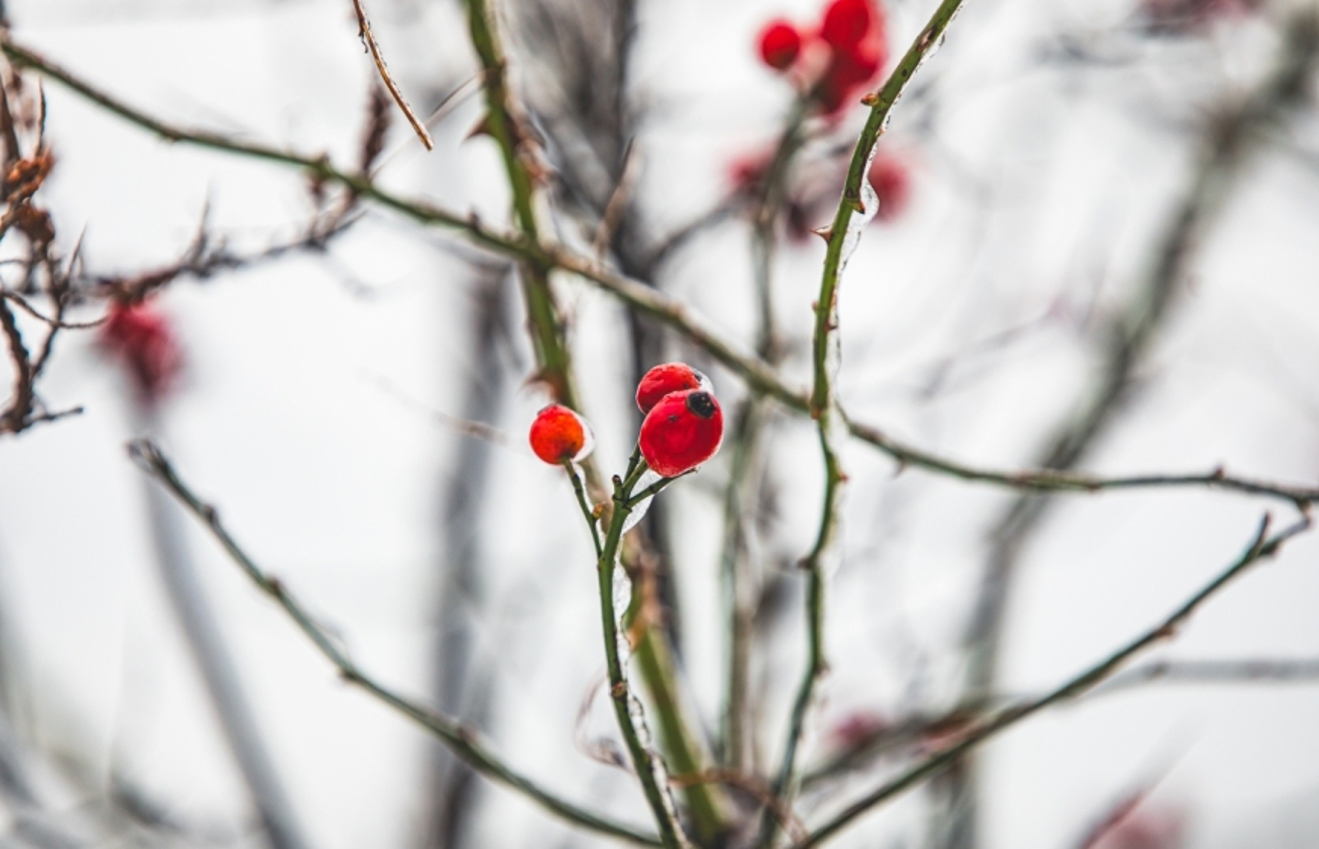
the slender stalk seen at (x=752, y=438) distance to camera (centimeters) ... 27.1
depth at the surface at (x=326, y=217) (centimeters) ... 21.3
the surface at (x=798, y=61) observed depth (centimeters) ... 28.8
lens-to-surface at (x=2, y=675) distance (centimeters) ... 38.1
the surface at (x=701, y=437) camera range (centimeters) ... 14.7
